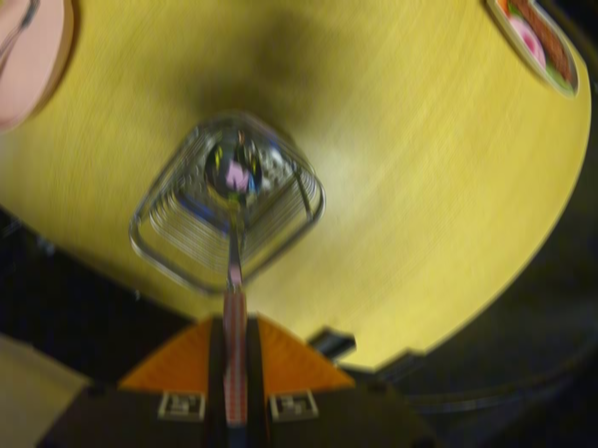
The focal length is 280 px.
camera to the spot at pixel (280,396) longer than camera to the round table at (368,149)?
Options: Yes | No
No
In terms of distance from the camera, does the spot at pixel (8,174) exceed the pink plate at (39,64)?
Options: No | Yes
Yes
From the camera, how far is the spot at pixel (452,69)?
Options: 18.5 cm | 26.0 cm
18.5 cm
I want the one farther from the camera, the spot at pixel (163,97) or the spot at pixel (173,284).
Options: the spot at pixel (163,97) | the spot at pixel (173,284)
the spot at pixel (173,284)
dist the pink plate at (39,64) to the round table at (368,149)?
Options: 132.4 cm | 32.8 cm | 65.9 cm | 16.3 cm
32.8 cm
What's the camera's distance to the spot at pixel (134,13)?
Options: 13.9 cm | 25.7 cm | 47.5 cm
13.9 cm
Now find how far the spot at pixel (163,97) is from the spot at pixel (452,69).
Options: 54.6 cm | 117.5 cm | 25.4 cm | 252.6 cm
25.4 cm
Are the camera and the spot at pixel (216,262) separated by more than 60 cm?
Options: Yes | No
No
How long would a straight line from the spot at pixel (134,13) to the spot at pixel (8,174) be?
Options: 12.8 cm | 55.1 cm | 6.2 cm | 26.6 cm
26.6 cm
